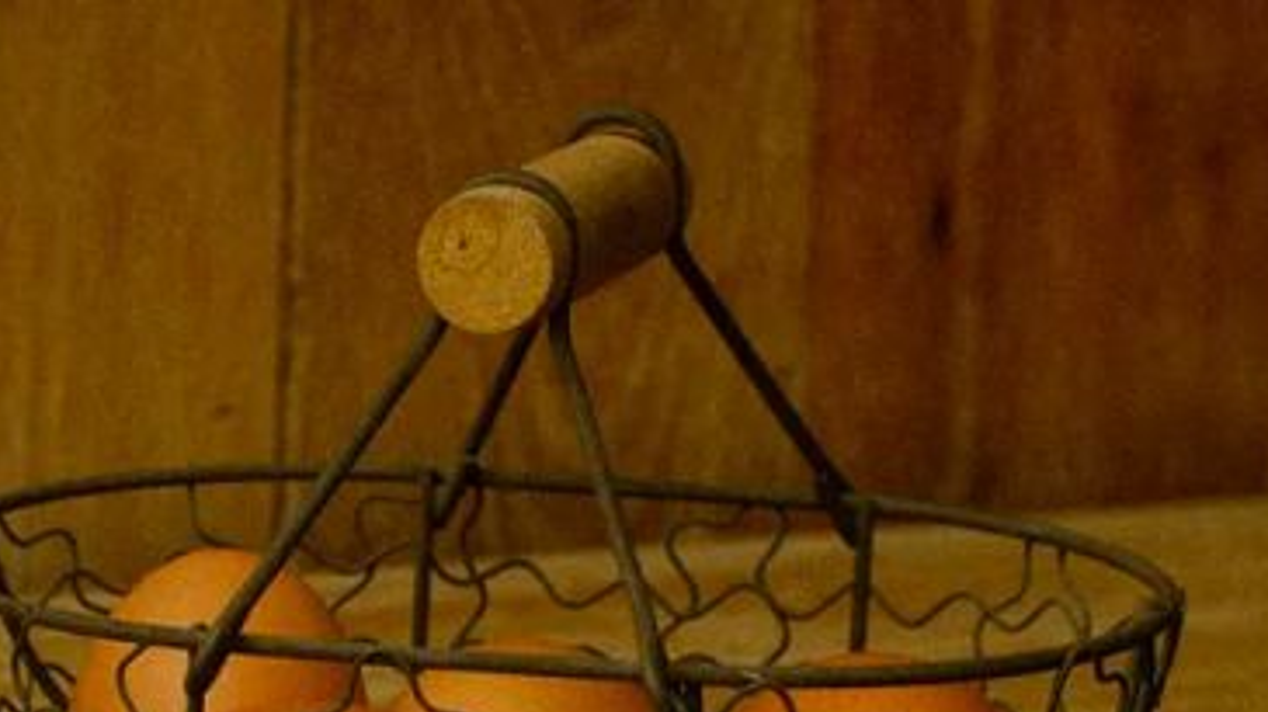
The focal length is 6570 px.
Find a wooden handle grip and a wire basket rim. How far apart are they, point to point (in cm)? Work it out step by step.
Wooden handle grip: at (533, 237), depth ≈ 103.0 cm
Wire basket rim: at (693, 672), depth ≈ 101.5 cm
Gap in the image plane ≈ 7.2 cm
Depth gap = 103.0 - 101.5 = 1.5 cm
Straight-line distance = √(gap in the image plane² + depth gap²) = √(7.2² + 1.5²) = 7.4 cm
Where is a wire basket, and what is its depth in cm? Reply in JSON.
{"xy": [543, 706], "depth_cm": 108.8}
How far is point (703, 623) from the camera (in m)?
1.443
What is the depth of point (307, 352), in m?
1.504
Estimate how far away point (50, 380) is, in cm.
147.0
